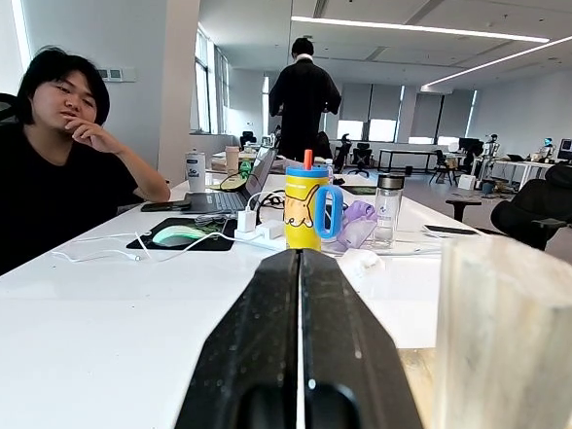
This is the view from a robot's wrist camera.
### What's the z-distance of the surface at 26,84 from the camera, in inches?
35.7 in.

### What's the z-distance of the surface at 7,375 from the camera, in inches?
12.3 in.

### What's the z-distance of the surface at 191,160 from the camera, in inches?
52.2 in.

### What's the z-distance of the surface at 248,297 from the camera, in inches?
2.6 in.

